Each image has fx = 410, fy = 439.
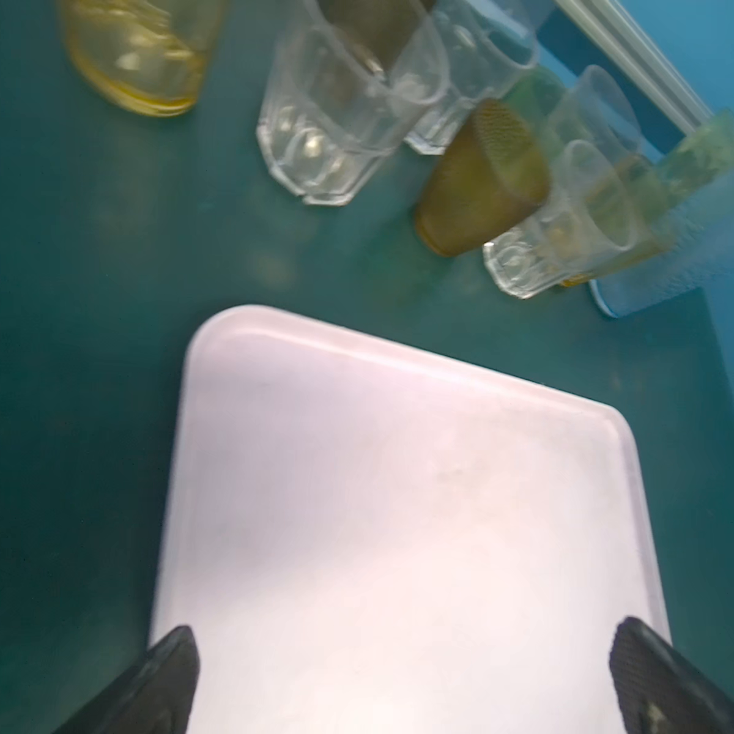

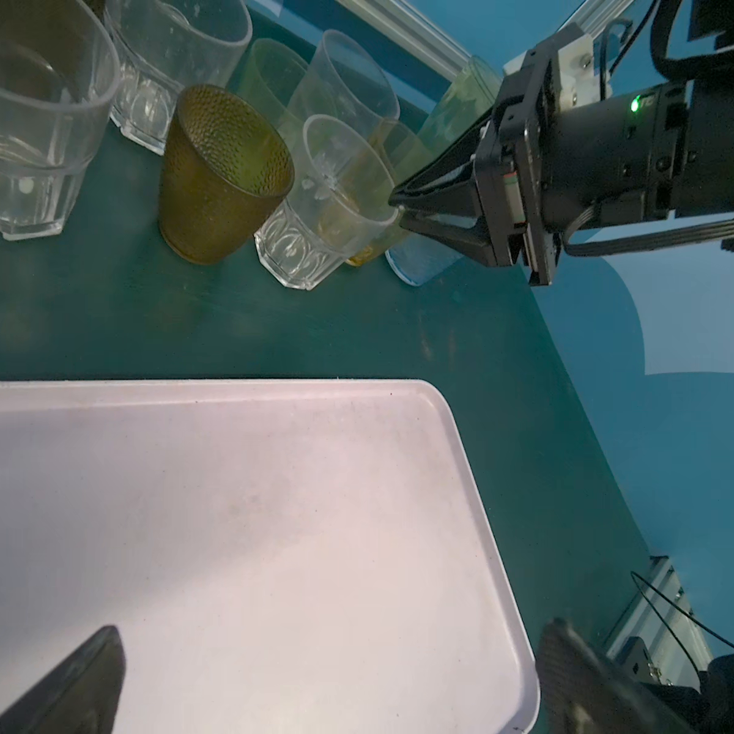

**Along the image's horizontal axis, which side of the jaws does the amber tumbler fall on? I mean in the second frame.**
Left

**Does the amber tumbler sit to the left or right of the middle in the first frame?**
Right

